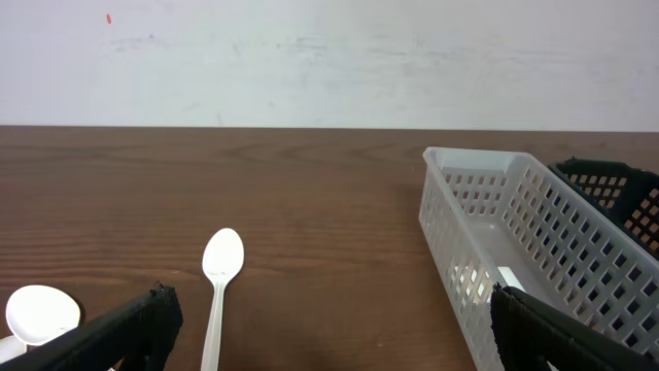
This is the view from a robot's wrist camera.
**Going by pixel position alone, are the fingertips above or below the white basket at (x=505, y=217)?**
below

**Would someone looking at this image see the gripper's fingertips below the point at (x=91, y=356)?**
no

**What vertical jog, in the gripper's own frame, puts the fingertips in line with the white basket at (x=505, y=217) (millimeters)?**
down by 139 millimeters

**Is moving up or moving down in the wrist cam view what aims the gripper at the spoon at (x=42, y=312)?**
down

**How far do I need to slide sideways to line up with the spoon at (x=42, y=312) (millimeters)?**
left by 222 millimeters

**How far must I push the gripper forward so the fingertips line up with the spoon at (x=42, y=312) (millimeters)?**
approximately 114 millimeters

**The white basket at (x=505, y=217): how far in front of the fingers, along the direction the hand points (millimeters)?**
approximately 274 millimeters

